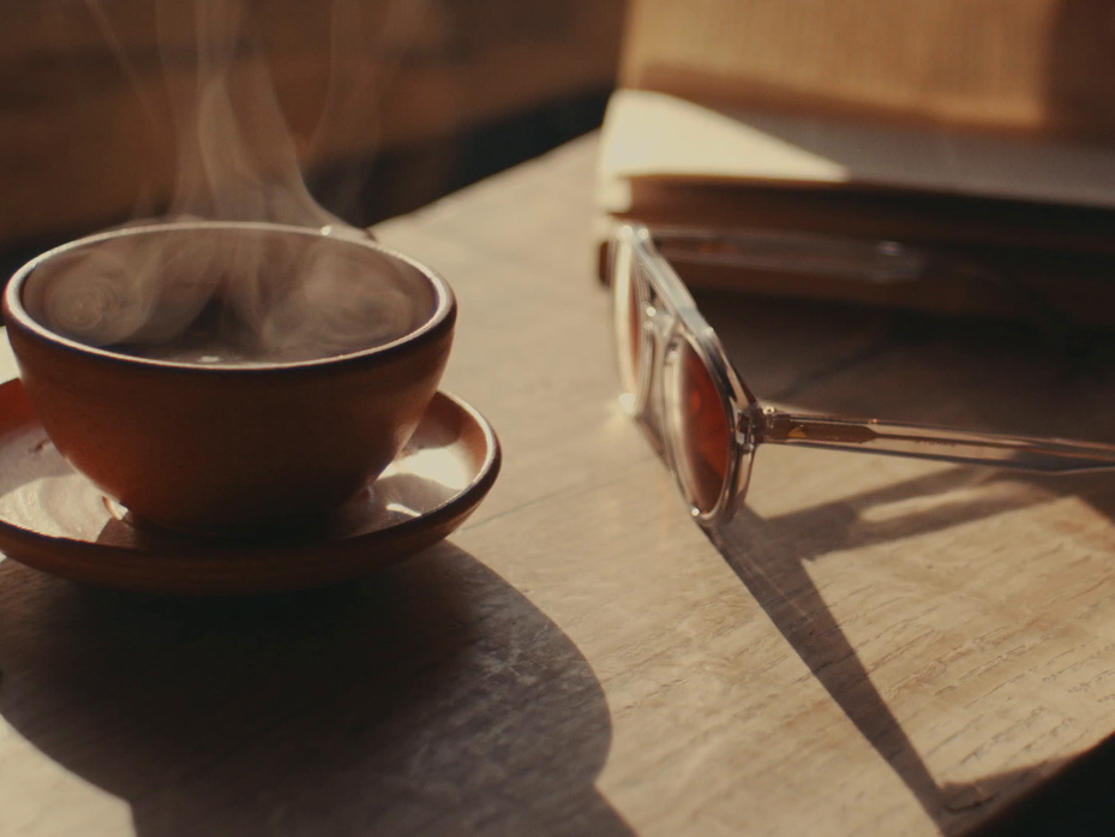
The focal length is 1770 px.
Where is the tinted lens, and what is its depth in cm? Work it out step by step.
Pixel: (700, 430)
Opposite edges: (690, 345), (711, 510)
Size in pixels = sqrt((711 - 690)**2 + (510 - 345)**2) = 166 px
True size ~ 4.1 cm
Depth = focal length * true size / size in pixels = 1770 * 4.1 / 166 = 43.7 cm
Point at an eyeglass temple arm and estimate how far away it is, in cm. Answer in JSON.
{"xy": [1007, 453], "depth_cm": 45.1}
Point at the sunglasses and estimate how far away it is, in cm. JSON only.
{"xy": [736, 422], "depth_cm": 41.9}
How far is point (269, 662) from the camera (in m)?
0.356
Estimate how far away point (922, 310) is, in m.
0.586
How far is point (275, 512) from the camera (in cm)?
36.4
